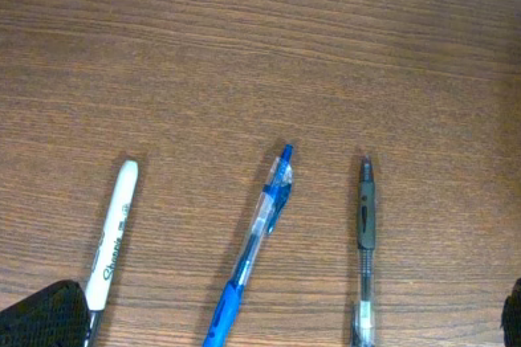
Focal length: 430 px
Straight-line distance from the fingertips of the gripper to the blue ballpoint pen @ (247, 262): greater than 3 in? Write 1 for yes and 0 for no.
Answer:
1
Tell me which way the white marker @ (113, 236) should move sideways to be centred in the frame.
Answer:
Right.
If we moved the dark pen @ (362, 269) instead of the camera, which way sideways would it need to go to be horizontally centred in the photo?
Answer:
Left.
